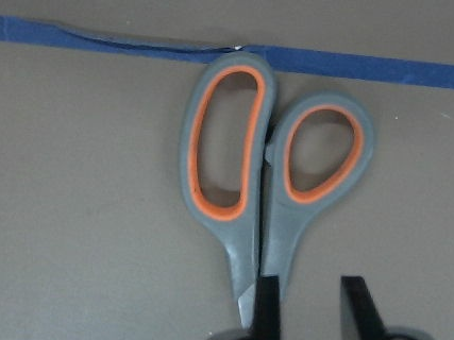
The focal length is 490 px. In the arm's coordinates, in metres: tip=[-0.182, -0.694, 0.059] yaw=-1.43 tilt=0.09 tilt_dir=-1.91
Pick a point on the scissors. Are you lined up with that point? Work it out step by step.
Scissors: pixel (271, 159)
Going straight down, the gripper lands at: (293, 250)
Error right in the picture ≈ -0.008 m
Error up in the picture ≈ 0.038 m
Picture right, in the arm's axes = (cos(yaw), sin(yaw)) = (cos(-1.43), sin(-1.43)) = (0.140, -0.990)
Picture up, in the arm's axes = (-sin(yaw), cos(yaw)) = (0.990, 0.140)
Move = error right × picture right + error up × picture up = -0.008 × (0.140, -0.990) + 0.038 × (0.990, 0.140) = (0.036, 0.013) m
New position = tip + move = (-0.182, -0.694) + (0.036, 0.013) = (-0.146, -0.681) m
Length of the move = √(0.036² + 0.013²) = 0.038 m
Lined up (within 0.02 m)? 0.038 ≥ 0.02, so no
